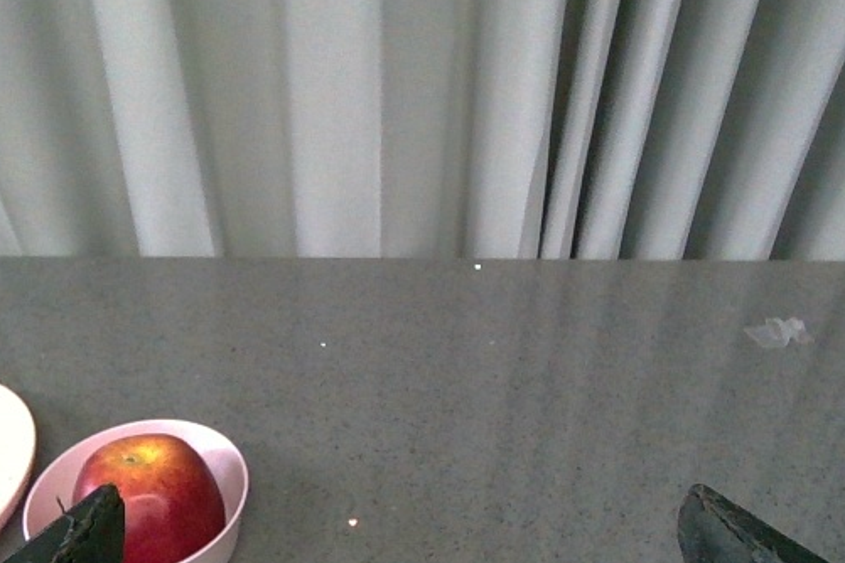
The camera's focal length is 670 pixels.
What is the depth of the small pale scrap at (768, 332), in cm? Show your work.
Real span ≈ 5.6 cm
Edges: (746, 332), (808, 332)
Span in pixels = 808 - 746 = 62 px
Distance from the camera = focal length · real span / span in pixels = 670 · 5.6 / 62 = 60.5 cm
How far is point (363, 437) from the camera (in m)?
0.473
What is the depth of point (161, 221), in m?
0.713
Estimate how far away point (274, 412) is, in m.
0.498
